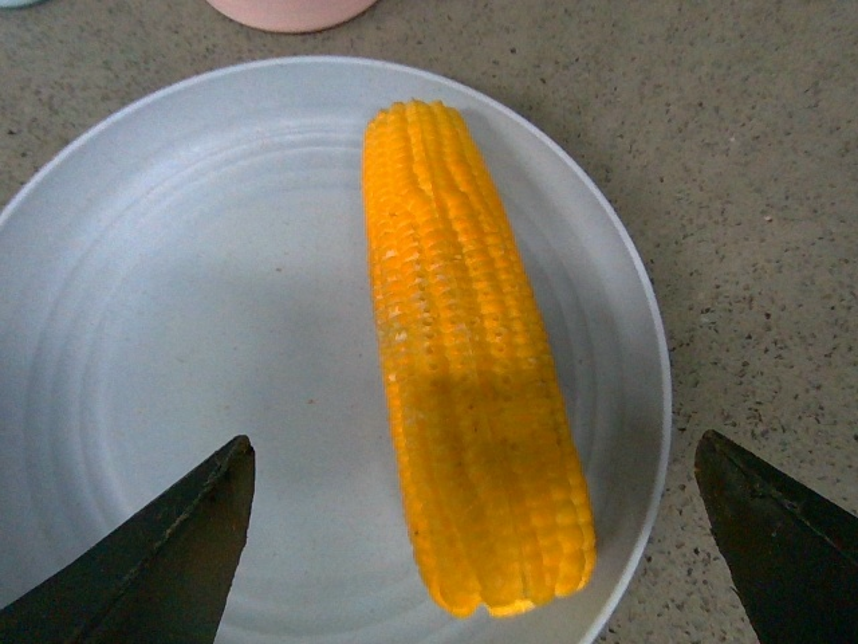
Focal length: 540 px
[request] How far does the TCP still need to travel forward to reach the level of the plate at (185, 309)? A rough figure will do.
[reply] 9 cm in the pointing direction.
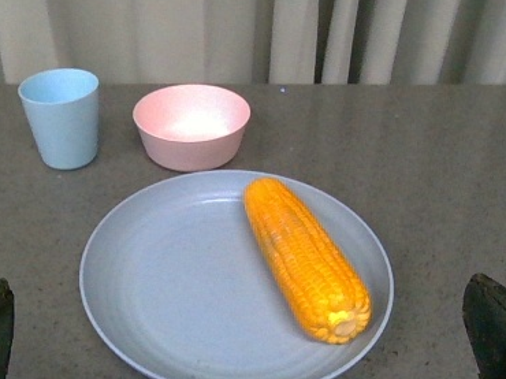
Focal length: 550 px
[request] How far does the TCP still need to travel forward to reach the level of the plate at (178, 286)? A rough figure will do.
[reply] 23 cm in the pointing direction.
